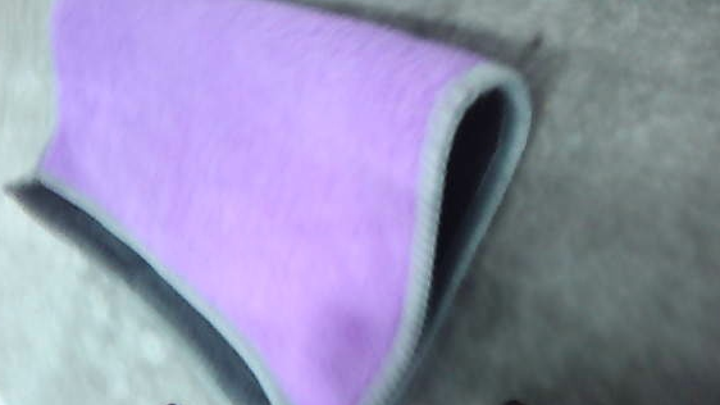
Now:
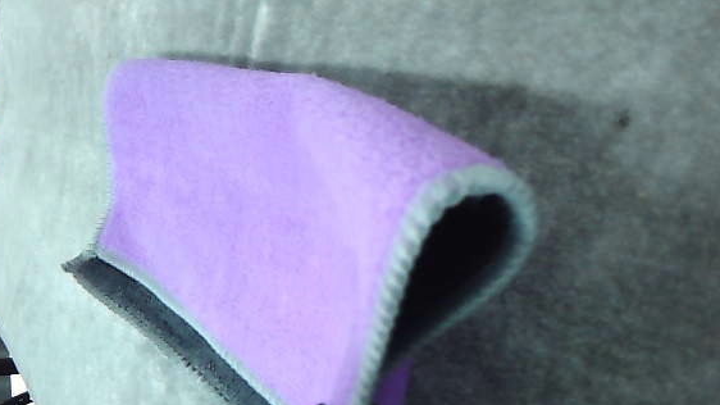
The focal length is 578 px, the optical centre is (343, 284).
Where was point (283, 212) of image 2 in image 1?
[229, 131]
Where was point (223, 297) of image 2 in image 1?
[167, 218]
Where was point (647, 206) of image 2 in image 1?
[552, 119]
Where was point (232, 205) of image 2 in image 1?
[179, 126]
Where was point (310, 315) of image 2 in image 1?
[252, 230]
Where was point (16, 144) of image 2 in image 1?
out of view
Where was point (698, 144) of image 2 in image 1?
[597, 61]
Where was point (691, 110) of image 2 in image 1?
[593, 31]
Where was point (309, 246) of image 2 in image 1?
[253, 164]
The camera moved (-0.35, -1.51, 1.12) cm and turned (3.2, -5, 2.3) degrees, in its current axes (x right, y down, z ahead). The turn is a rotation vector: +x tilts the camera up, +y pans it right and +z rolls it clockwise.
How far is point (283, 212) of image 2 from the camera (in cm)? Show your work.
Same point in image 1: (229, 131)
Lens distortion: small
Corrected for the turn = (229, 131) rotated by (-3.2, 5, -2.3) degrees = (277, 170)
Disparity in y = 170 - 212 = -42 px
Pixels from centre = 170 - 284 = -114 px
Depth = (focal length * move down - pixels from centre * move ahead) / disparity = (578 * (-1.51) - (-114) * 1.12) / (-42) = (-872.78 - (-127.68)) / (-42) = -745.1 / (-42) = 17.7 cm
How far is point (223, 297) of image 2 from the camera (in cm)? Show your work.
Same point in image 1: (167, 218)
Lens distortion: small
Corrected for the turn = (167, 218) rotated by (-3.2, 5, -2.3) degrees = (220, 258)
Disparity in y = 258 - 297 = -39 px
Pixels from centre = 258 - 284 = -26 px
Depth = (focal length * move down - pixels from centre * move ahead) / disparity = (578 * (-1.51) - (-26) * 1.12) / (-39) = (-872.78 - (-29.12)) / (-39) = -843.66 / (-39) = 21.6 cm
